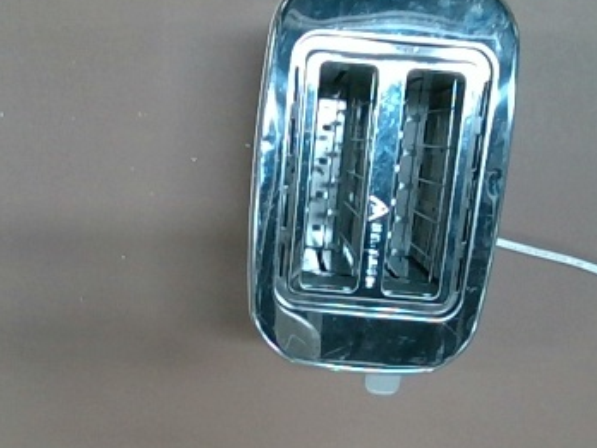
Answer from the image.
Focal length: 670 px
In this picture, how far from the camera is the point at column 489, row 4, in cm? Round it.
Approx. 40cm.
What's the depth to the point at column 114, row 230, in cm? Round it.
Approx. 59cm.
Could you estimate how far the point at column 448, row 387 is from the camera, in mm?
Approx. 620mm.
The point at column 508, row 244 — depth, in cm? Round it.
Approx. 60cm.
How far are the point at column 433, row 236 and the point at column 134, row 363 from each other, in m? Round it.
Approx. 0.31m.
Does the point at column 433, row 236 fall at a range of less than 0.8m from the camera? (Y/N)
Y.
